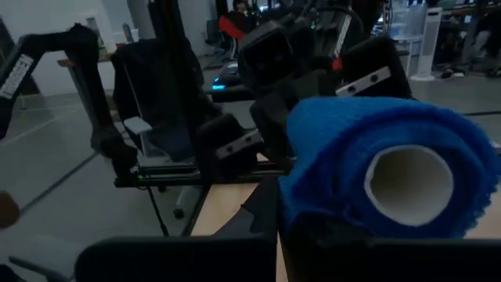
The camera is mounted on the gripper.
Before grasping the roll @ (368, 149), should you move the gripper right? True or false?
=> true
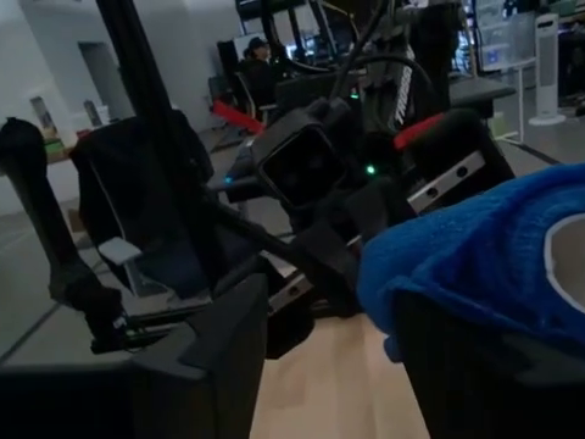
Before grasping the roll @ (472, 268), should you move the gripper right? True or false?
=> true
